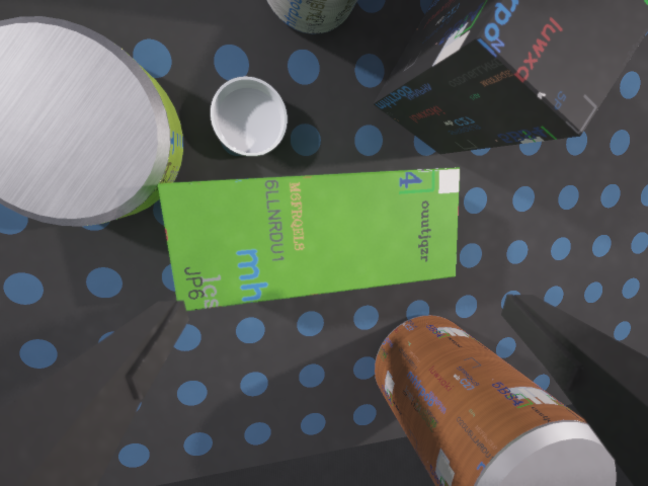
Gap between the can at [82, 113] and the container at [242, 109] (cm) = 1.7
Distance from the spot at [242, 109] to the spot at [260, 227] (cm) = 7.6
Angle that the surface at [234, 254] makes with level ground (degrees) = 0
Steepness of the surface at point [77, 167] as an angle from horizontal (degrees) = 0
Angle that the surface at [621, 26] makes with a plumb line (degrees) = 90
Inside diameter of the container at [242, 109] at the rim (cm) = 3.6
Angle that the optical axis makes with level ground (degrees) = 73
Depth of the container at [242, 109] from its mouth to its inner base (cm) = 1.2
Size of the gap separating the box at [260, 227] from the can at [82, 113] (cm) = 0.4
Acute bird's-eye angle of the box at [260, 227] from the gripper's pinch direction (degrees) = 2
